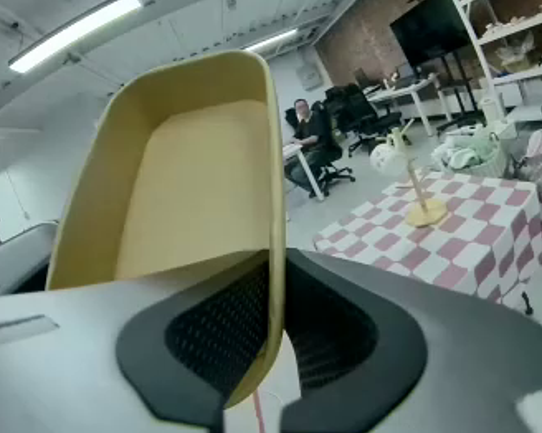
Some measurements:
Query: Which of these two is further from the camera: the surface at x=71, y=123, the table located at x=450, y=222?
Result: The surface at x=71, y=123.
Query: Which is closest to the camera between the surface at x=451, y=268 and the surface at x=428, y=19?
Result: The surface at x=451, y=268.
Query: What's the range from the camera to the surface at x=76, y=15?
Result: 4.9ft.
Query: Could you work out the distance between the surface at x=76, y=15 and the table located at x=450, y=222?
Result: 10.3ft.
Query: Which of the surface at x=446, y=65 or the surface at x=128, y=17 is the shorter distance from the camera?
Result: The surface at x=128, y=17.
